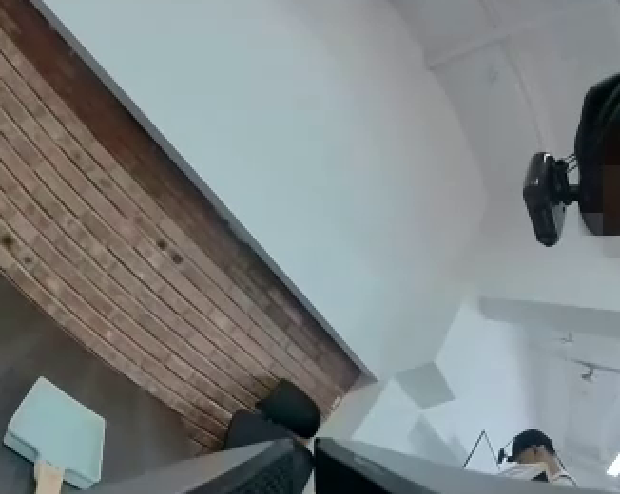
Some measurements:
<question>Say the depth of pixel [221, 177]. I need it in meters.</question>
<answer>0.918 meters from the camera.</answer>
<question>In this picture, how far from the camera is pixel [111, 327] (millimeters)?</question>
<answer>804 millimeters.</answer>
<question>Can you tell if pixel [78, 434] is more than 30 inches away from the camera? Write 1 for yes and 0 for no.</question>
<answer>0</answer>
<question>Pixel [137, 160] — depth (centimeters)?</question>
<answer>Maybe 88.9 centimeters.</answer>
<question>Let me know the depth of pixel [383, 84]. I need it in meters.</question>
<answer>1.401 meters from the camera.</answer>
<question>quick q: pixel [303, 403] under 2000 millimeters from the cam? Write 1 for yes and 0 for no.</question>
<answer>1</answer>
